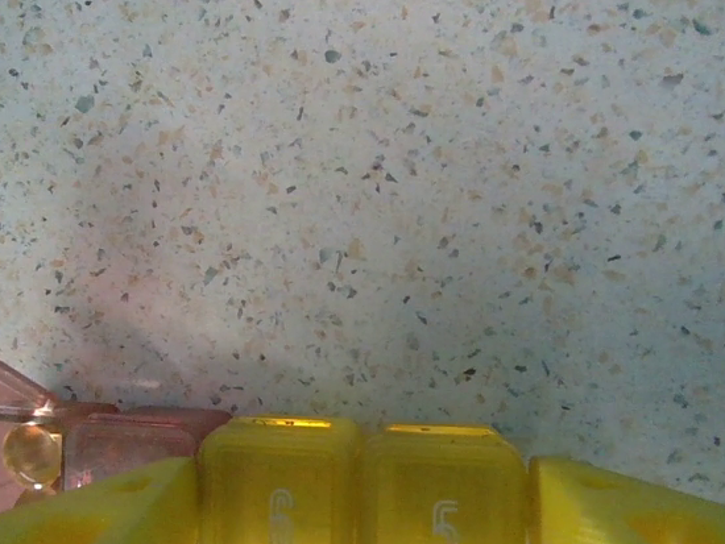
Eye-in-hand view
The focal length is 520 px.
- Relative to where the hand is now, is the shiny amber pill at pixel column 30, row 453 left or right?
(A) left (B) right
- (A)
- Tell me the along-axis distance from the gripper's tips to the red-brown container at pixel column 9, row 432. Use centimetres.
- 1.2 centimetres.
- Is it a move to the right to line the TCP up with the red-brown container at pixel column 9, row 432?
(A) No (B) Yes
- (A)
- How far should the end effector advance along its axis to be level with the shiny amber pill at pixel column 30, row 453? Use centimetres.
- 0.9 centimetres.
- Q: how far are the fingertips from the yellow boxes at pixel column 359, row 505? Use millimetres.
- 5 millimetres.
